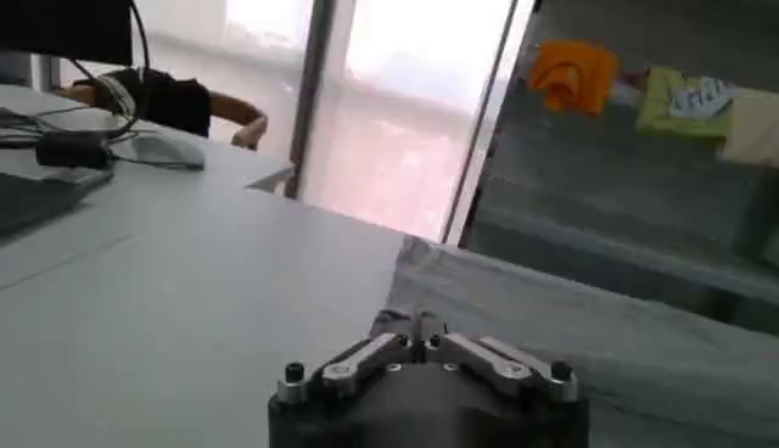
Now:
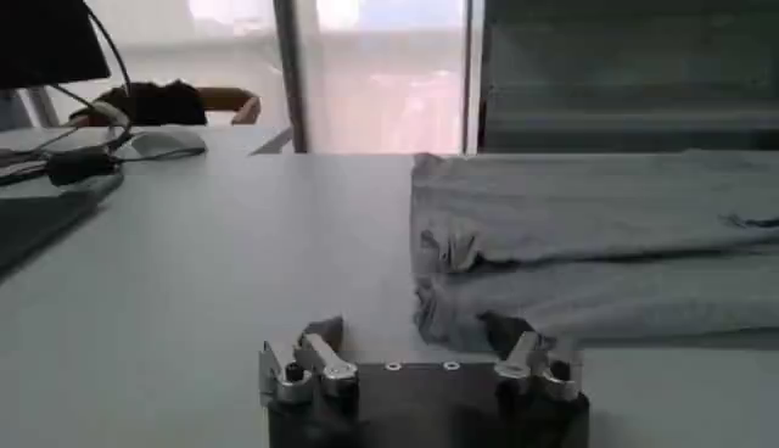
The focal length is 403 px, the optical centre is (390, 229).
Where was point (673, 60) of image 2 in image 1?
[653, 199]
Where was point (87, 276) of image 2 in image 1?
[45, 284]
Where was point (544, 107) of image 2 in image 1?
[532, 210]
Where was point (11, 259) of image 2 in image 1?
out of view
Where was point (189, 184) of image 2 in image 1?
[179, 202]
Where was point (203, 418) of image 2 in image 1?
out of view
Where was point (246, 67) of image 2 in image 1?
[264, 87]
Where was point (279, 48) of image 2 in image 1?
[302, 74]
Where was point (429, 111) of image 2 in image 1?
[424, 178]
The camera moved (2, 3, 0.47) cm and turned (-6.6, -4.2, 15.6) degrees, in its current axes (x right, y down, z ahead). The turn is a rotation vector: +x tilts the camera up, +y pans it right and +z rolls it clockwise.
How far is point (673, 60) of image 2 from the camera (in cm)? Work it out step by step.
In image 1: (653, 199)
Lens distortion: small
Corrected for the turn = (653, 199) rotated by (6.6, 4.2, -15.6) degrees = (679, 69)
Shift in y = 69 - 60 = 9 px, too small to triangulate
Depth: about 122.6 cm
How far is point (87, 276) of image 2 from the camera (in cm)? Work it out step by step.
In image 1: (45, 284)
Lens distortion: small
Corrected for the turn = (45, 284) rotated by (6.6, 4.2, -15.6) degrees = (118, 316)
Shift in y = 316 - 276 = 40 px
Pixels from centre = 316 - 229 = 87 px
Depth = (focal length * move down - pixels from centre * move ahead) / shift = (403 * 3 - 87 * 0.47) / 40 = (1209 - 40.89) / 40 = 1168.11 / 40 = 29.2 cm
